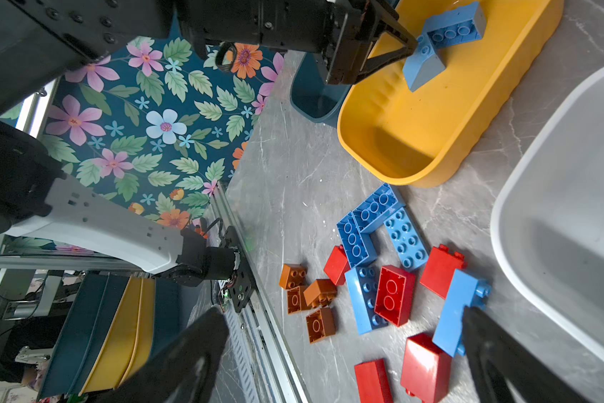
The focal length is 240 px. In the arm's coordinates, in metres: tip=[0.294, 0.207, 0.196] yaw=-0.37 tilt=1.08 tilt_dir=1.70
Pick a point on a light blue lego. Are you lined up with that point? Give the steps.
Light blue lego: pixel (467, 292)
Spot straight below the gripper: (473, 310)
Error right in the picture ≈ 0.007 m (measured parallel to the ground, though from here the point appears left of the landing spot)
Error up in the picture ≈ 0.013 m
Picture right, in the arm's axes = (cos(yaw), sin(yaw)) = (cos(-0.37), sin(-0.37)) = (0.932, -0.362)
Picture up, in the arm's axes = (-sin(yaw), cos(yaw)) = (0.362, 0.932)
Move = error right × picture right + error up × picture up = 0.007 × (0.932, -0.362) + 0.013 × (0.362, 0.932) = (0.011, 0.010) m
New position = tip + move = (0.294, 0.207) + (0.011, 0.010) = (0.305, 0.217) m
Distance to move = √(0.011² + 0.010²) = 0.015 m
Lined up (within 0.02 m)? 0.015 < 0.02, so yes
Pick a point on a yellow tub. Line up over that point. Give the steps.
Yellow tub: pixel (410, 134)
Spot straight below the gripper: (473, 310)
Error right in the picture ≈ -0.032 m
Error up in the picture ≈ 0.190 m
Picture right, in the arm's axes = (cos(yaw), sin(yaw)) = (cos(-0.37), sin(-0.37)) = (0.932, -0.362)
Picture up, in the arm's axes = (-sin(yaw), cos(yaw)) = (0.362, 0.932)
Move = error right × picture right + error up × picture up = -0.032 × (0.932, -0.362) + 0.190 × (0.362, 0.932) = (0.039, 0.189) m
New position = tip + move = (0.294, 0.207) + (0.039, 0.189) = (0.333, 0.396) m
Distance to move = √(0.039² + 0.189²) = 0.193 m
Lined up before the move (within 0.02 m)? 0.193 ≥ 0.02, so no
